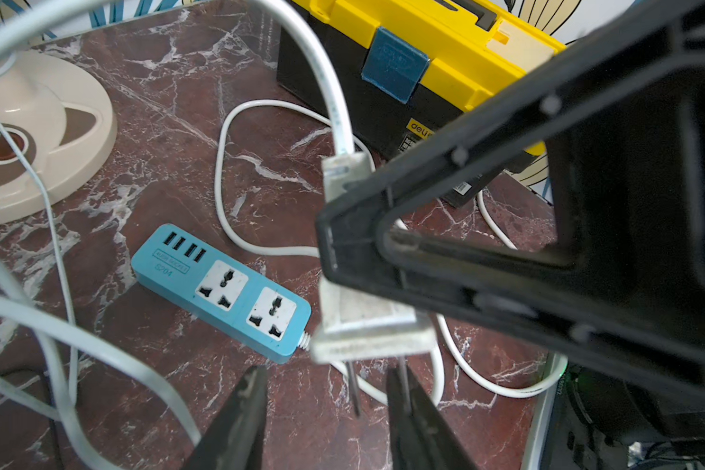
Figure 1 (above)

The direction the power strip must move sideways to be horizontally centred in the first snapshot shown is right.
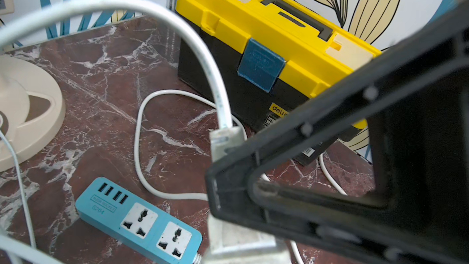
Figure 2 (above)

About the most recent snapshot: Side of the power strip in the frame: left.
